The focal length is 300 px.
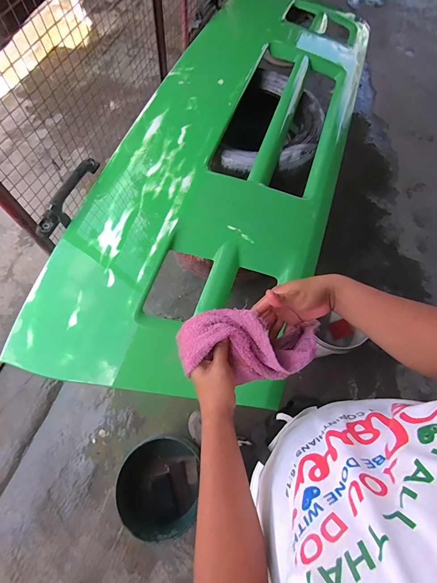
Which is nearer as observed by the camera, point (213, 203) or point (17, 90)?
point (213, 203)

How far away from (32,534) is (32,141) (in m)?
1.46

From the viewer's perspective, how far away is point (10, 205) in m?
1.14

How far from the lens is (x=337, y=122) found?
1047mm

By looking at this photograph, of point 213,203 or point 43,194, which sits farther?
point 43,194

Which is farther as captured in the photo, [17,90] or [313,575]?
[17,90]

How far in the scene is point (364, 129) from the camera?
6.695 ft

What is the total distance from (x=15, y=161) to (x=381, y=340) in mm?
1292

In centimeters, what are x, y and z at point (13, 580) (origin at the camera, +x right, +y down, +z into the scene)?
(-72.8, 102.5, 107.5)

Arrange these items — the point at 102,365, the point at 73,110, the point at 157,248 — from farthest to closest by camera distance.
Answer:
the point at 73,110, the point at 102,365, the point at 157,248

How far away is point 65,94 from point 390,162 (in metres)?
1.95

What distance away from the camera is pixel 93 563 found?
1.11 meters

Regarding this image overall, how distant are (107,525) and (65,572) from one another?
18.5 cm

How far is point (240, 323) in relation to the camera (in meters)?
0.45

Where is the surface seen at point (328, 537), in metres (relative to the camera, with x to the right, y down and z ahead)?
(0.092, 0.205, 0.252)

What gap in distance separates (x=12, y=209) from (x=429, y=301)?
6.717ft

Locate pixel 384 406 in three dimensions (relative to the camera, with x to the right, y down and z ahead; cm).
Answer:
(22.5, 15.6, 41.1)

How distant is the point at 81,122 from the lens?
132.2 centimetres

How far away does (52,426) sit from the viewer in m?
1.27

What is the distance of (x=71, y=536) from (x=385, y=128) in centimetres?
282.6

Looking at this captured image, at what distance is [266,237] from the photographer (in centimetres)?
86.4

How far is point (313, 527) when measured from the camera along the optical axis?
0.27m

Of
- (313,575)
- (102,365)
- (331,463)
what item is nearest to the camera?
(313,575)
